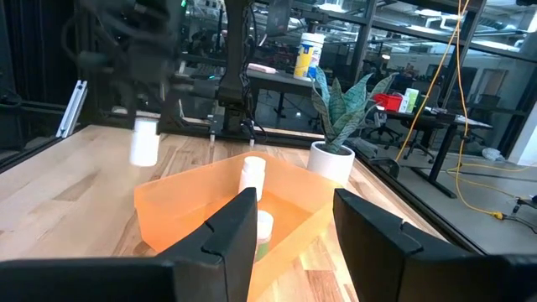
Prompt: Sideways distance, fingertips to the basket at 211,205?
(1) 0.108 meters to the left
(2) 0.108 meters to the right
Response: (1) 0.108 meters to the left

